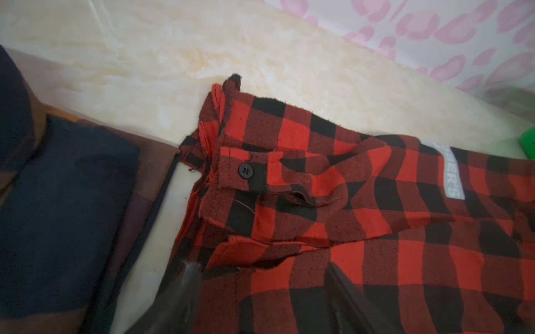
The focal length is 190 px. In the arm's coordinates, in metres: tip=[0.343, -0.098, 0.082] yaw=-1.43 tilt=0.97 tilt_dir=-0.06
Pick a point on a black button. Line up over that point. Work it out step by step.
Black button: at (246, 170)
Where the gripper would land: (238, 273)
Error right in the picture ~ -0.001 m
Error up in the picture ~ 0.070 m
Picture right, in the arm's axes = (cos(yaw), sin(yaw)) = (cos(-1.43), sin(-1.43)) = (0.140, -0.990)
Picture up, in the arm's axes = (-sin(yaw), cos(yaw)) = (0.990, 0.140)
Move = error right * picture right + error up * picture up = -0.001 * (0.140, -0.990) + 0.070 * (0.990, 0.140) = (0.069, 0.011) m
New position = tip + move = (0.343, -0.098) + (0.069, 0.011) = (0.412, -0.087) m
Distance to move = sqrt(0.069**2 + 0.011**2) = 0.070 m
Already lined up (within 0.02 m)? 0.070 >= 0.02, so no
